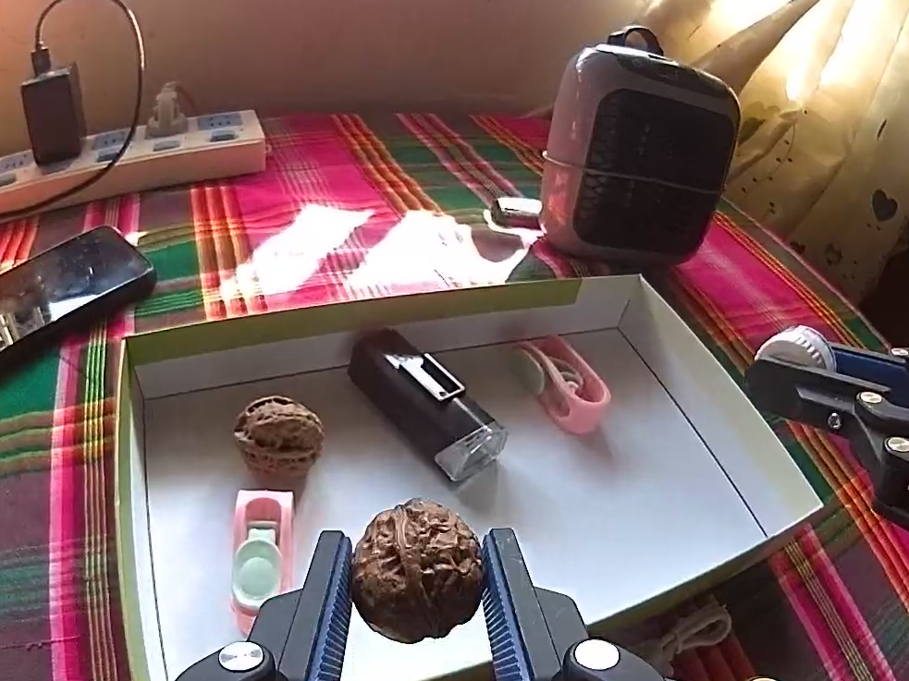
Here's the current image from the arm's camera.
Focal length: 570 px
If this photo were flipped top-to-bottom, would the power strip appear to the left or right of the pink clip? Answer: left
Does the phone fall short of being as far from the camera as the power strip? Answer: yes
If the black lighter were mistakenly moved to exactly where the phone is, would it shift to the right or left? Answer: left
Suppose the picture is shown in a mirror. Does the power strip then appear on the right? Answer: yes
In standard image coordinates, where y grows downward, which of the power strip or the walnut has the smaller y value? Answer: the power strip
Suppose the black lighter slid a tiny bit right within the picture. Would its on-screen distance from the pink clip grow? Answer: no
